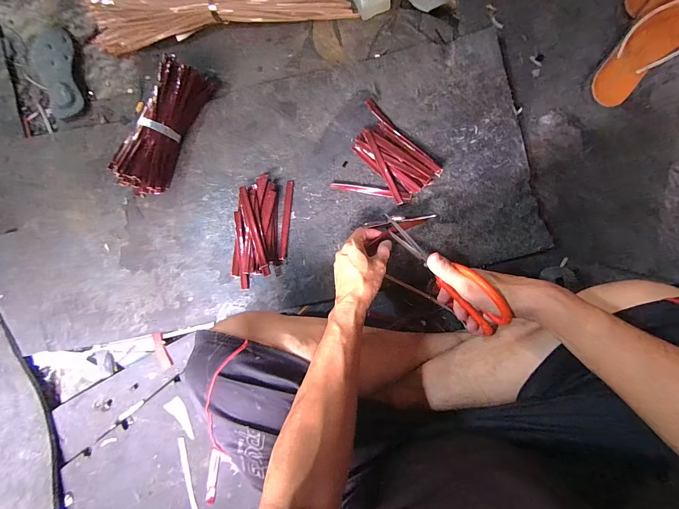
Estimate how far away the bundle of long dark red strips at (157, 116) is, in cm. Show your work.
Edges: (193, 67), (132, 189)
Actual size: about 25.3 cm
Apparent size = sqrt((193 - 132)^2 + (189 - 67)^2) = 136 px
Focal length: about 300 px
Depth = focal length * actual size / apparent size = 300 * 25.3 / 136 = 55.8 cm
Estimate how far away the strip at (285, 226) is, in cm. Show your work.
Edges: (290, 180), (282, 262)
Actual size: about 15.1 cm
Apparent size = sqrt((290 - 282)^2 + (262 - 180)^2) = 82 px
Depth = focal length * actual size / apparent size = 300 * 15.1 / 82 = 55.2 cm
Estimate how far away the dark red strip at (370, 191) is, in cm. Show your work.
Edges: (331, 183), (411, 196)
Actual size: about 14.8 cm
Apparent size = sqrt((411 - 331)^2 + (196 - 183)^2) = 81 px
Depth = focal length * actual size / apparent size = 300 * 14.8 / 81 = 54.8 cm
